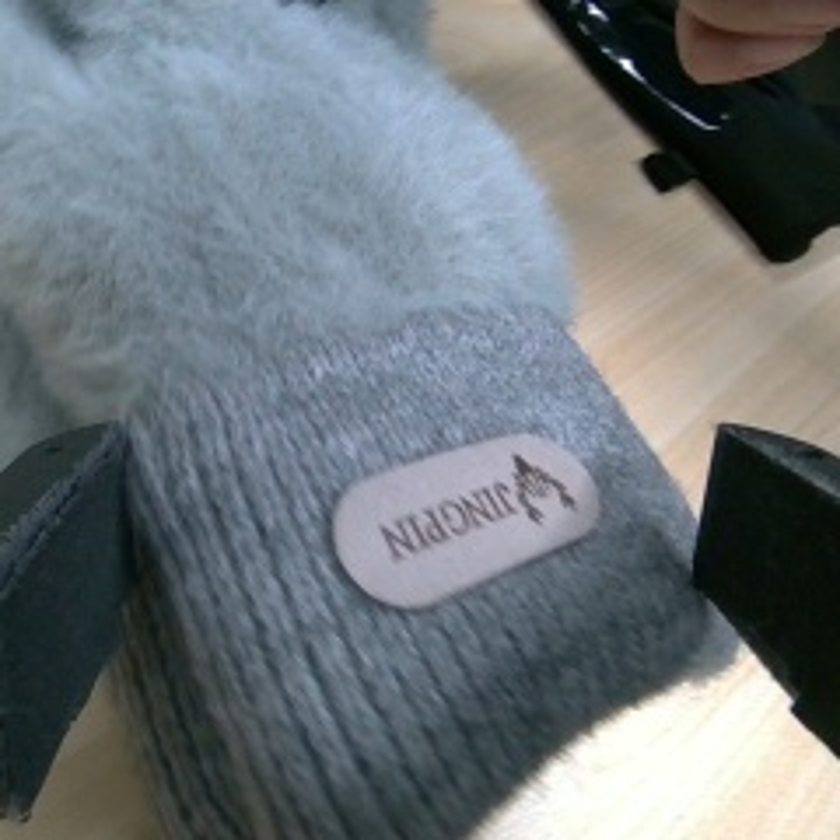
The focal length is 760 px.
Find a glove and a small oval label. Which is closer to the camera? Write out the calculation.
Glove: pixel (239, 215), depth ~ 11.8 cm
Small oval label: pixel (470, 512), depth ~ 9.3 cm
Comparison: 9.3 < 11.8
Closer to the camera: small oval label
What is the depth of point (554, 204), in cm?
22.1
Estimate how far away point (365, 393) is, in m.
0.10
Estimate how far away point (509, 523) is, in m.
0.09
